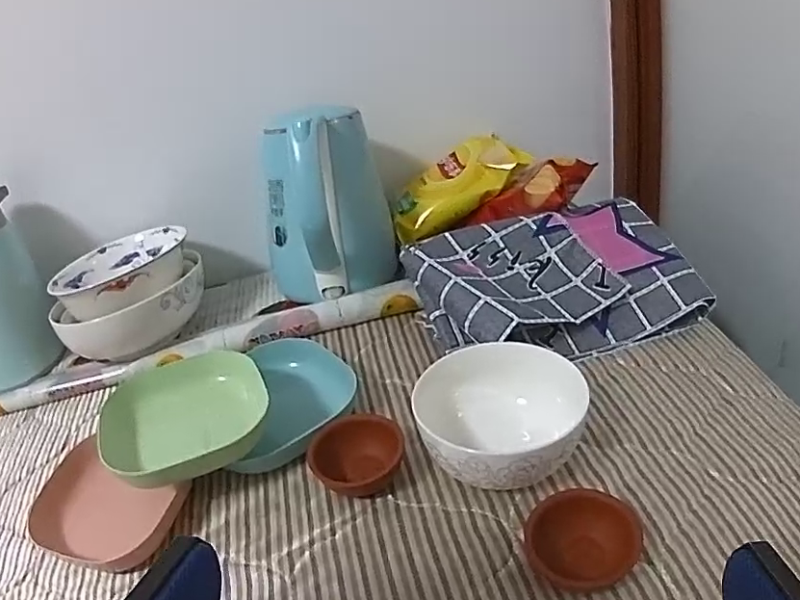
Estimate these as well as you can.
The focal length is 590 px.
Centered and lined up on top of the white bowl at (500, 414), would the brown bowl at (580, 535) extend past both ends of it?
no
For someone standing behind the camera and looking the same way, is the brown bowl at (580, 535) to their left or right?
right
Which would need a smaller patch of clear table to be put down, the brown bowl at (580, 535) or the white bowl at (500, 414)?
the brown bowl
